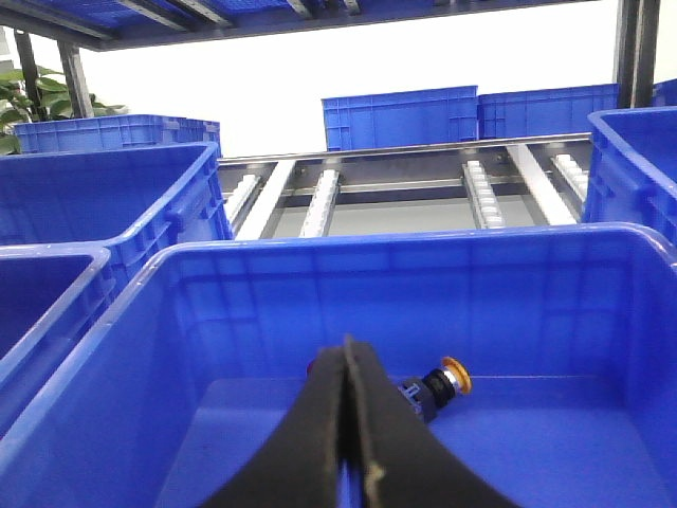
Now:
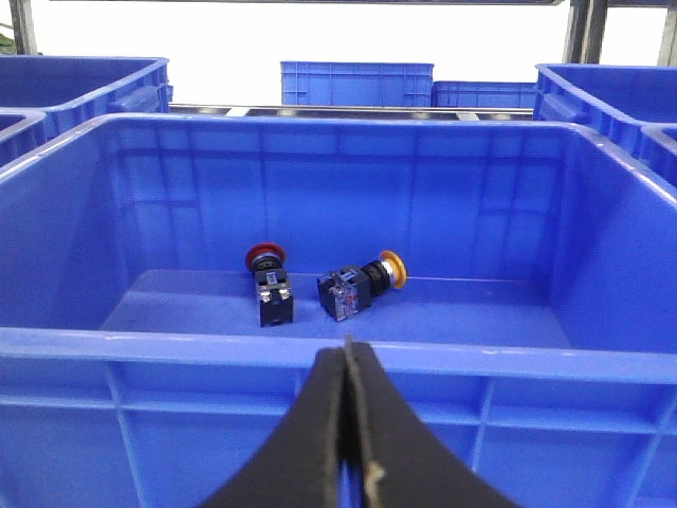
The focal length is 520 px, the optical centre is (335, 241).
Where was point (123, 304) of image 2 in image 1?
[194, 426]
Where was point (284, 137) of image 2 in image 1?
[336, 256]
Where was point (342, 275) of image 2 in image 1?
[404, 391]
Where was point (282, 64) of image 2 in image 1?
[323, 101]
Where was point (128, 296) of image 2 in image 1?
[198, 416]
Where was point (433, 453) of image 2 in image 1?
on the gripper
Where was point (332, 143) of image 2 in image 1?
[384, 259]
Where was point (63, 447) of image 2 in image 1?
out of view
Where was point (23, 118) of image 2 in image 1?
[91, 259]
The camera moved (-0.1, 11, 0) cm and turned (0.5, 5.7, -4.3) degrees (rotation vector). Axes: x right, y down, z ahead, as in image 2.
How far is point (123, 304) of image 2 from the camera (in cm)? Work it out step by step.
Same point in image 1: (194, 426)
Lens distortion: small
Corrected for the turn = (194, 426) rotated by (-0.5, -5.7, 4.3) degrees = (122, 424)
Parallax in y = 424 − 304 = 120 px
Pixels from centre = 424 − 241 = 183 px
Depth = (focal length × move down − pixels from centre × move ahead) ÷ parallax = (520 × 11 − 183 × 0) ÷ 120 = (5720 − 0) ÷ 120 = 5720 ÷ 120 = 47.7 cm
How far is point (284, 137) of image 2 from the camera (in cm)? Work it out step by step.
Same point in image 1: (336, 256)
Lens distortion: small
Corrected for the turn = (336, 256) rotated by (-0.5, -5.7, 4.3) degrees = (283, 259)
Parallax in y = 259 − 137 = 122 px
Pixels from centre = 259 − 241 = 18 px
Depth = (focal length × move down − pixels from centre × move ahead) ÷ parallax = (520 × 11 − 18 × 0) ÷ 122 = (5720 − 0) ÷ 122 = 5720 ÷ 122 = 46.9 cm
